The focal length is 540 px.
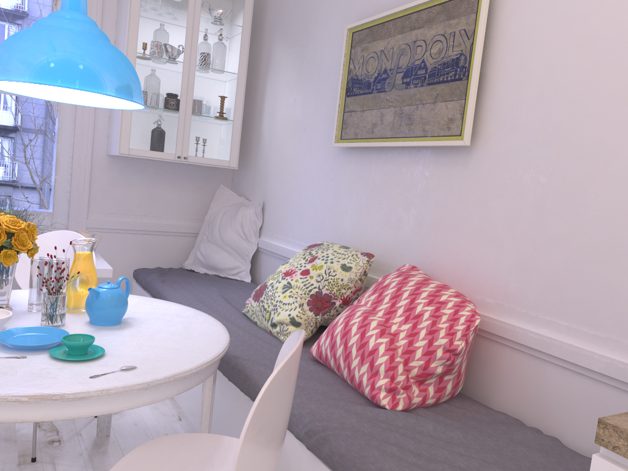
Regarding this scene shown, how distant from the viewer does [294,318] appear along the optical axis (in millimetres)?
2354

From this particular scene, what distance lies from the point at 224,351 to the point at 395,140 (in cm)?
125

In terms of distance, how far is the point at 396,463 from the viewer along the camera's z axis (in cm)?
141

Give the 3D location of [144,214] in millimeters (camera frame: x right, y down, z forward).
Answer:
(-1239, -150, 3973)

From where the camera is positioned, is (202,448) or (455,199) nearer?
(202,448)

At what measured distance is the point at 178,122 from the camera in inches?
142

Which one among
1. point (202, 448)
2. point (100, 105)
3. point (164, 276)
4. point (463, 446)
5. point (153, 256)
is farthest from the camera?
point (153, 256)

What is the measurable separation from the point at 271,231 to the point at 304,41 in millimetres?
1223

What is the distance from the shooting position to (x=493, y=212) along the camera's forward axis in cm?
203

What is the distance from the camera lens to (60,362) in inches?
58.2

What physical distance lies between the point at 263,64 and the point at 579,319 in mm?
2886

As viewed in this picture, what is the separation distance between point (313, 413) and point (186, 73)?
2641 millimetres

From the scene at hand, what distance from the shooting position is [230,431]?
85.7 inches

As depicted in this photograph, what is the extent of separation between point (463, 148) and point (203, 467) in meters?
1.50

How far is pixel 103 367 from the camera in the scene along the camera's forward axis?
148 cm

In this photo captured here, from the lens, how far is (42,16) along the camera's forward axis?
361 centimetres

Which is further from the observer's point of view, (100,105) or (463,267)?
(100,105)

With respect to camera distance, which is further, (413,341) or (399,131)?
(399,131)

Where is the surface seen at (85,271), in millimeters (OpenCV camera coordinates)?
(-830, 130, 1975)

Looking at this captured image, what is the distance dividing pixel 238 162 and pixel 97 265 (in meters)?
1.30

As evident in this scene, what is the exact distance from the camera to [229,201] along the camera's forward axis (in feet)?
13.2

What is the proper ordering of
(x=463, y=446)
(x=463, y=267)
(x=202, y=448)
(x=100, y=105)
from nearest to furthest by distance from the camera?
(x=202, y=448) → (x=463, y=446) → (x=463, y=267) → (x=100, y=105)

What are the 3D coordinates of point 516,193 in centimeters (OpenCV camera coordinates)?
(72, -15, 194)
